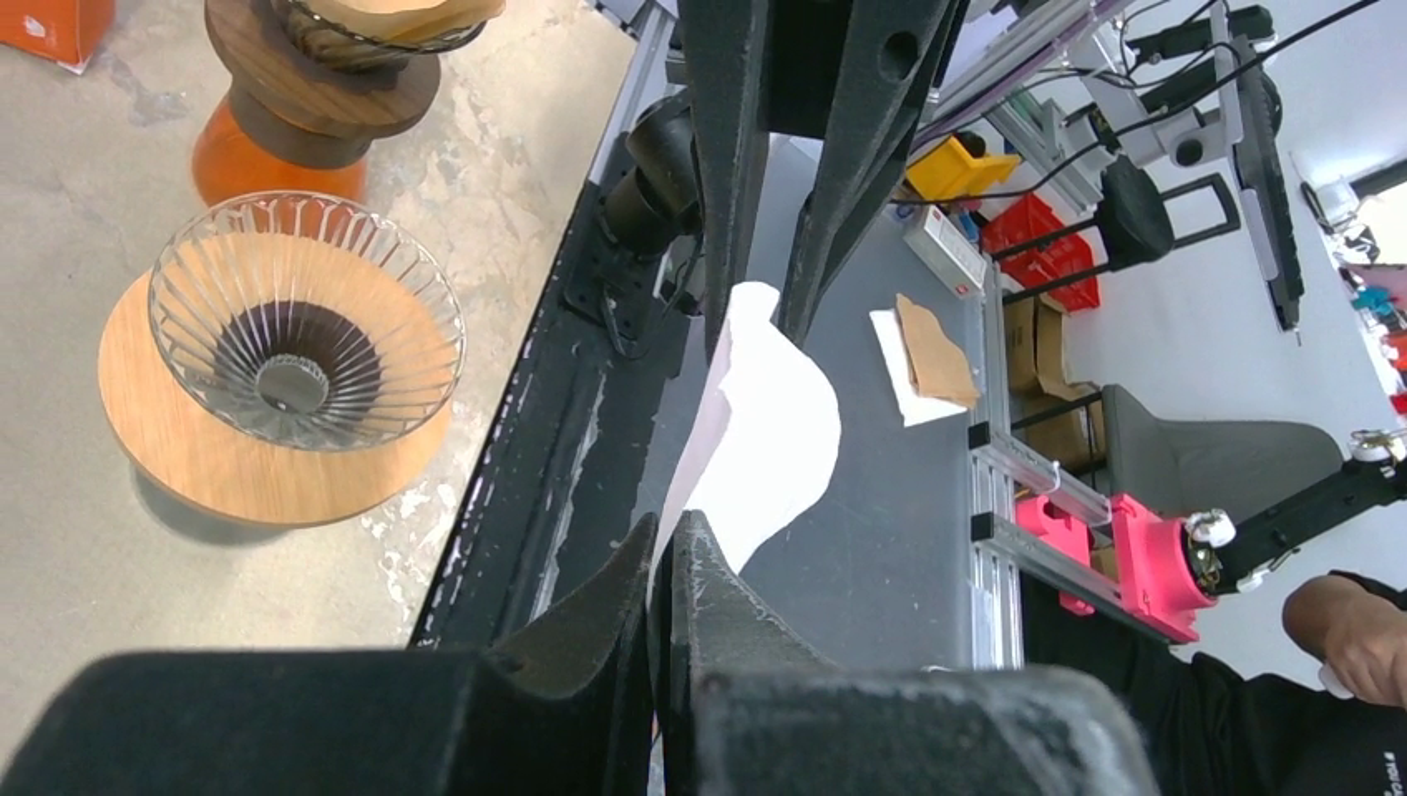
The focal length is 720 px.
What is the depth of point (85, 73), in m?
0.392
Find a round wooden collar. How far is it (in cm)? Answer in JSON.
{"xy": [256, 481], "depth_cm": 25.4}
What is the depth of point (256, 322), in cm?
26.9
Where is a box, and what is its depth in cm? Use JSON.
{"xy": [939, 244], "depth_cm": 86.6}
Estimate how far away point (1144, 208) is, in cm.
187.8
